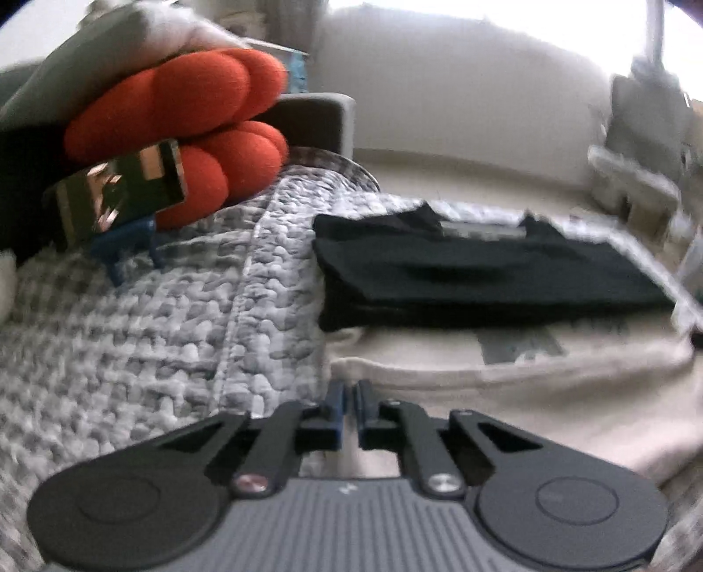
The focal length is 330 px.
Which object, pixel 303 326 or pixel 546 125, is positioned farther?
pixel 546 125

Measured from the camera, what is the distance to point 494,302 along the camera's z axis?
225 mm

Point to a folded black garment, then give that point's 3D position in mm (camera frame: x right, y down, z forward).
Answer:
[482,273], at (113, -29, 257)

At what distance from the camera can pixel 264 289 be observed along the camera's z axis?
261 millimetres

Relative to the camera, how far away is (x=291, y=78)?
4.445 ft

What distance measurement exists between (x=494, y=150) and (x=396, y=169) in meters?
0.712

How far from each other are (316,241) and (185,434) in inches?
8.12

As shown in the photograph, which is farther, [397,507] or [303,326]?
[303,326]

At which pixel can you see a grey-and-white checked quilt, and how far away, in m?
(131,351), 0.224 m

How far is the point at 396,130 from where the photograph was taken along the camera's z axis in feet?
6.169

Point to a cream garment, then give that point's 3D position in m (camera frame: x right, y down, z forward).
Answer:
(528, 396), at (0.109, 0.052, 0.171)

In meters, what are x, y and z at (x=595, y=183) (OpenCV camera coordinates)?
(1.765, -0.892, 1.708)

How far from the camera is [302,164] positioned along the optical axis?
0.577 meters

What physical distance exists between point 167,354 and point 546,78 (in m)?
2.439

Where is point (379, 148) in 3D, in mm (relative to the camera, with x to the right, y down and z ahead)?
(210, -1051, 1969)

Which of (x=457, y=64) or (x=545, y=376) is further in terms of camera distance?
(x=457, y=64)

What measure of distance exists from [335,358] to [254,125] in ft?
1.461

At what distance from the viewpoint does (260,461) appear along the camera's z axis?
65 millimetres

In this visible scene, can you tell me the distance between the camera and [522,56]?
1.392m

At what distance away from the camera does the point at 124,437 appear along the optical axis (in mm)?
167
